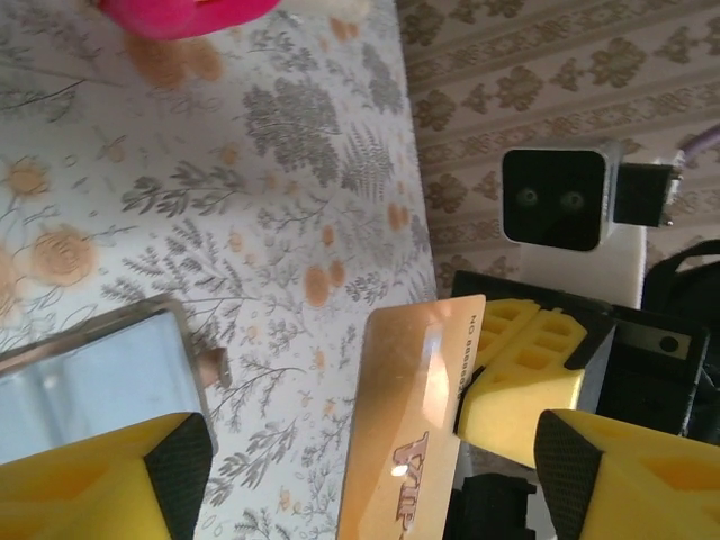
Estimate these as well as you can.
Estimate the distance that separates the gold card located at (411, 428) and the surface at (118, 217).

about 20.6 centimeters

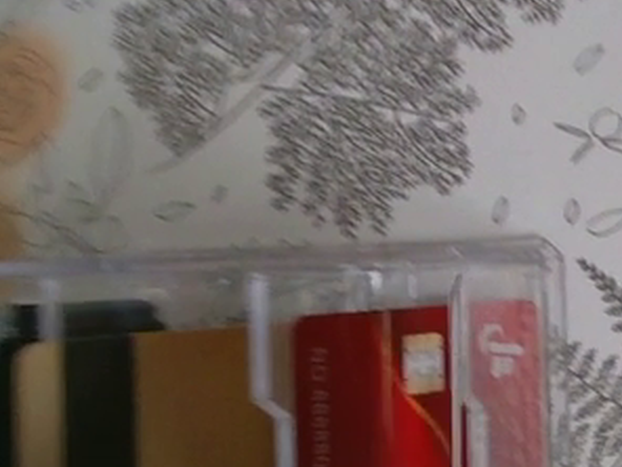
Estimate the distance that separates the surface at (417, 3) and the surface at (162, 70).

about 6.2 centimeters

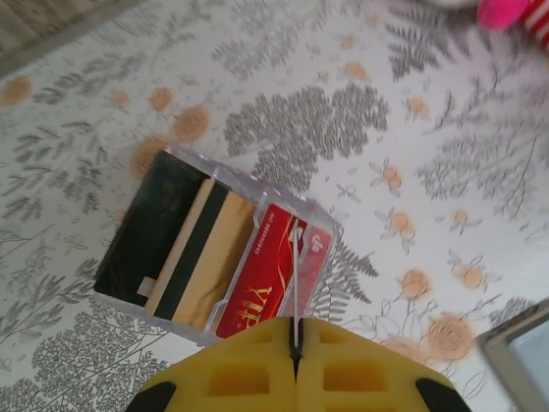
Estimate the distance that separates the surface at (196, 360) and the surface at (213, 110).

about 27.2 centimeters

